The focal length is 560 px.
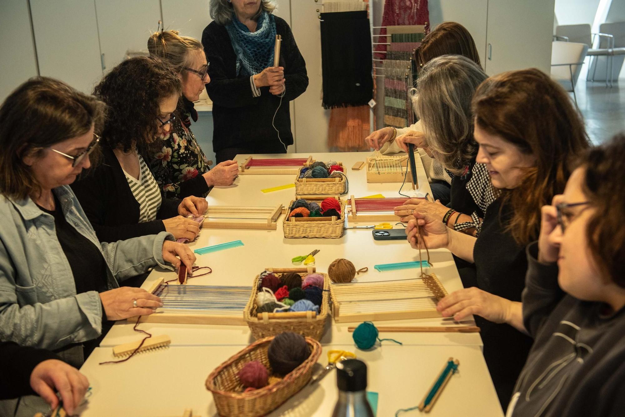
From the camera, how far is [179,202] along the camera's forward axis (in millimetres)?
2492

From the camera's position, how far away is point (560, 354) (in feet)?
3.38

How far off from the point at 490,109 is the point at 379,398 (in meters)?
0.81

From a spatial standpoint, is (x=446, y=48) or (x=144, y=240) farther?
(x=446, y=48)

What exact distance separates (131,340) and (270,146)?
7.91 feet

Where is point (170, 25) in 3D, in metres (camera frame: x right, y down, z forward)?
(-1.22, -1.58, 4.84)

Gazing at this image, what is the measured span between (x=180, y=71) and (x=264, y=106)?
828mm

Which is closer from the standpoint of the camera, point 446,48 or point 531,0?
point 446,48

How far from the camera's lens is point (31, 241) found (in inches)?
59.3

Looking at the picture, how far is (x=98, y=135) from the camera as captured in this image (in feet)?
6.31

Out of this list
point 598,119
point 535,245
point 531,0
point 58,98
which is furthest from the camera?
point 598,119

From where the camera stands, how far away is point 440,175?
117 inches

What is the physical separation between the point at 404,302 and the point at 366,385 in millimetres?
600

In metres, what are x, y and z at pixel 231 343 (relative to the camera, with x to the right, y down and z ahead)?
(-0.21, 0.34, 1.42)

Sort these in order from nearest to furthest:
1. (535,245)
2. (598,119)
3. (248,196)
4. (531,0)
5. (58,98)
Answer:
1. (535,245)
2. (58,98)
3. (248,196)
4. (531,0)
5. (598,119)

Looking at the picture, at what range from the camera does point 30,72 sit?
4949mm

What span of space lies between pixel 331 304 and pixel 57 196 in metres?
0.90

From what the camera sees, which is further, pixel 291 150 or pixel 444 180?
pixel 291 150

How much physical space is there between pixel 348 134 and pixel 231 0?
1893 millimetres

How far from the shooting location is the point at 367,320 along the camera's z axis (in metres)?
1.48

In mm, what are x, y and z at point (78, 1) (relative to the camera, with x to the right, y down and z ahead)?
(-1980, -1753, 4750)

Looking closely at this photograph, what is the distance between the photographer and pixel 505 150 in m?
1.50

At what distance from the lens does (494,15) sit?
15.4 ft
